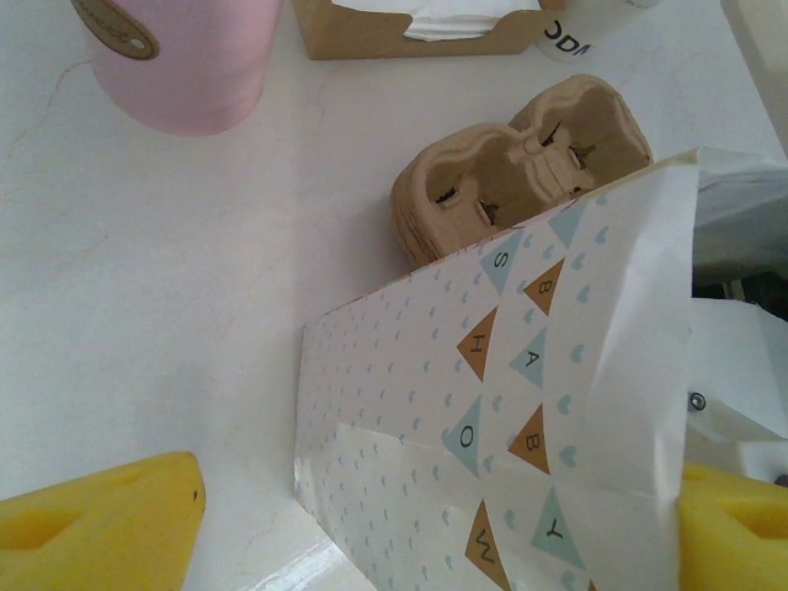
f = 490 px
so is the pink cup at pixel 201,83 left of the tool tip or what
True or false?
True.
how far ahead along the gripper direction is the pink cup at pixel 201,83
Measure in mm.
Around 214 mm forward.
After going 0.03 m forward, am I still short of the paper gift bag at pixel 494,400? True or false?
False.
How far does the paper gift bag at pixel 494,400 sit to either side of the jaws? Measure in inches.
That's 0.8 in right.
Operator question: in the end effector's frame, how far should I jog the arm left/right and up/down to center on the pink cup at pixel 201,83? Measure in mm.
It's 108 mm left and 63 mm up.
